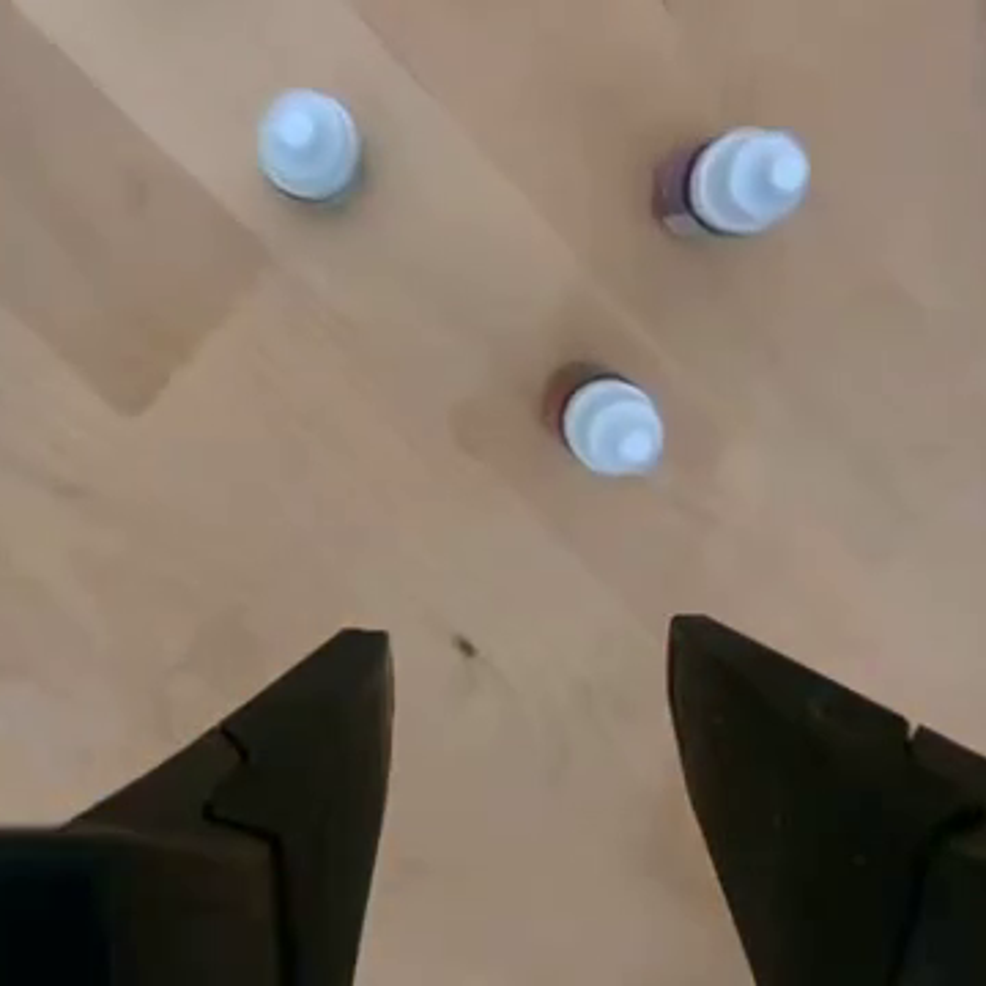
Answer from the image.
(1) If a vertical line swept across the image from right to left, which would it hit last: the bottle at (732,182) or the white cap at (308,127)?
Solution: the white cap
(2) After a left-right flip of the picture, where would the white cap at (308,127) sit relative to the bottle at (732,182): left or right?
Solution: right
